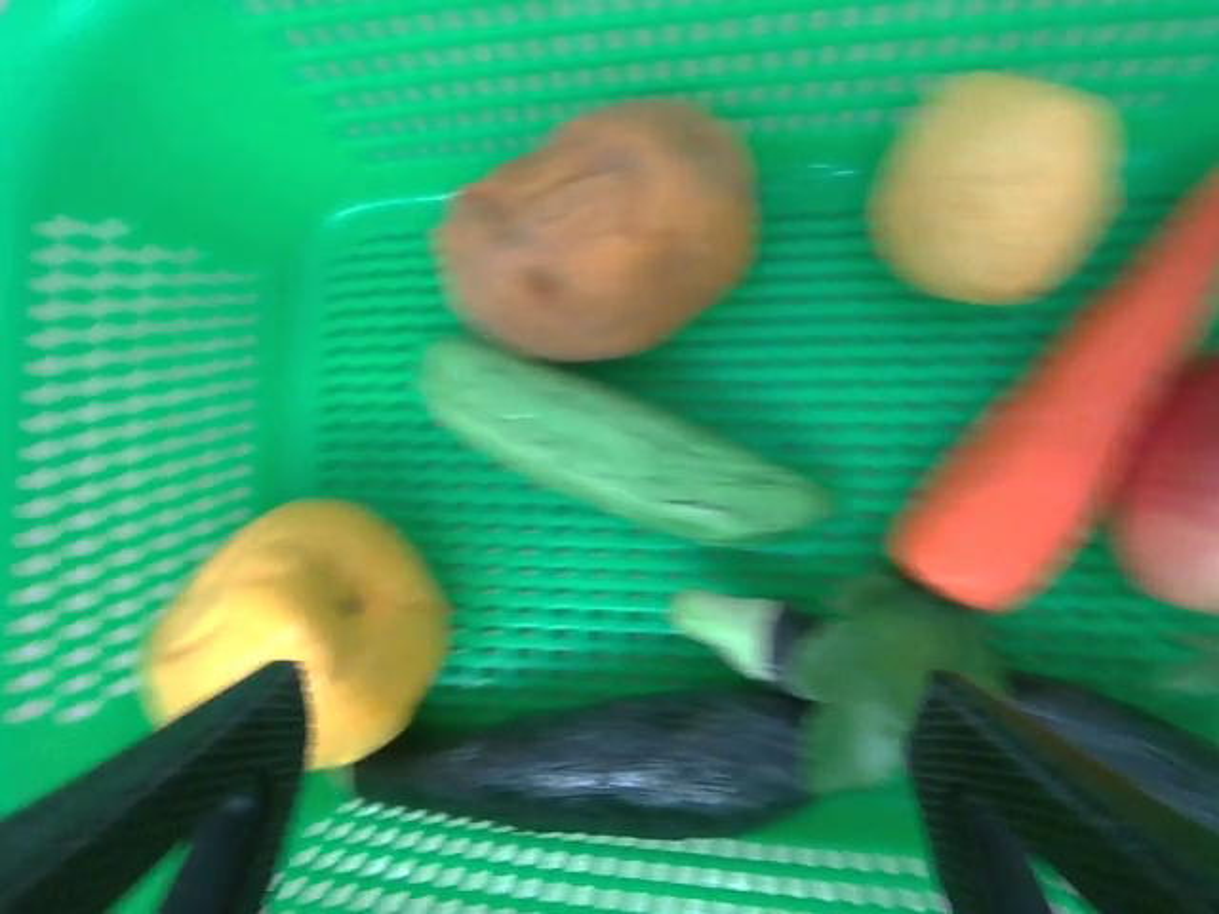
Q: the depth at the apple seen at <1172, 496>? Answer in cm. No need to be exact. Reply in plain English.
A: In camera coordinates, the apple seen at <1172, 496> has a depth of 18 cm.
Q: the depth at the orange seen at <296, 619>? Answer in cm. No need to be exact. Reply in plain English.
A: In camera coordinates, the orange seen at <296, 619> has a depth of 20 cm.
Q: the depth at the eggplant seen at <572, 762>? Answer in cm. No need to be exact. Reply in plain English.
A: In camera coordinates, the eggplant seen at <572, 762> has a depth of 20 cm.
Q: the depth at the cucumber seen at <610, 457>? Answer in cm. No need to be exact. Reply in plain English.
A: In camera coordinates, the cucumber seen at <610, 457> has a depth of 20 cm.
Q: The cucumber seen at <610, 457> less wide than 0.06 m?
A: yes
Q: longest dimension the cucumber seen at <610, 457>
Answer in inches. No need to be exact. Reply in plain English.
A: Based on the photo, the length of the cucumber seen at <610, 457> is estimated at 5 in.
